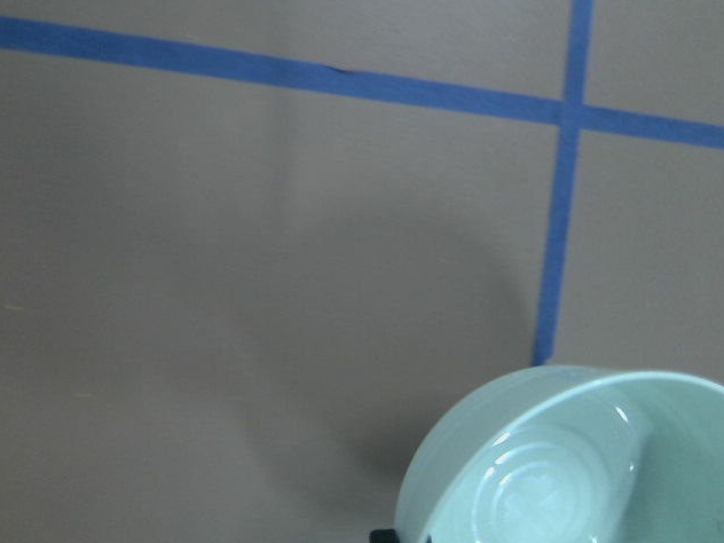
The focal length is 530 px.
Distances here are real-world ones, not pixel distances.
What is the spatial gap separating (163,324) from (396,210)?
0.10m

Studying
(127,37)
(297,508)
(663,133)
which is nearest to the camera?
(127,37)

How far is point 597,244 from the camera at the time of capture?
0.23 meters

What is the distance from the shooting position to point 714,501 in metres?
0.17

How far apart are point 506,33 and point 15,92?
0.17 metres

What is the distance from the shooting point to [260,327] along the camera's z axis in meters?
0.20

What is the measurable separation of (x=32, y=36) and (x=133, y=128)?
0.04 metres

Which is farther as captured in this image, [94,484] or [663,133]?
[663,133]

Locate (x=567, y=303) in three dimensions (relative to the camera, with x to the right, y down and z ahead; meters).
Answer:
(0.087, 0.013, 0.225)

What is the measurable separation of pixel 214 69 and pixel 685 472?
21.4cm

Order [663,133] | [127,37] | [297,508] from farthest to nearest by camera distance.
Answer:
[663,133] → [297,508] → [127,37]

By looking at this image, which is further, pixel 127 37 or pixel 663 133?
pixel 663 133

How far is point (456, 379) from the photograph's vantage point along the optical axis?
216 mm

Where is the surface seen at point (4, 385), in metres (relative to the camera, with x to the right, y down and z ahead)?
(-0.121, 0.038, 0.179)

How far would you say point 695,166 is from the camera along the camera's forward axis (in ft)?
0.77

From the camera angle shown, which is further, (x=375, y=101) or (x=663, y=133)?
(x=663, y=133)

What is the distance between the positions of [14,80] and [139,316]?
0.282ft

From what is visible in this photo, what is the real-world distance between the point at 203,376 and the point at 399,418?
0.255ft

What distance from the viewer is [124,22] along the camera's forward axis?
17.7 centimetres

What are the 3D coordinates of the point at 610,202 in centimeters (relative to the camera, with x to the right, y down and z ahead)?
(10.5, -2.9, 22.5)

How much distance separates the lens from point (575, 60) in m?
0.21

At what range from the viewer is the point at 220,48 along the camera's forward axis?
7.26 inches

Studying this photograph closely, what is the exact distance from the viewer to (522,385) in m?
0.17
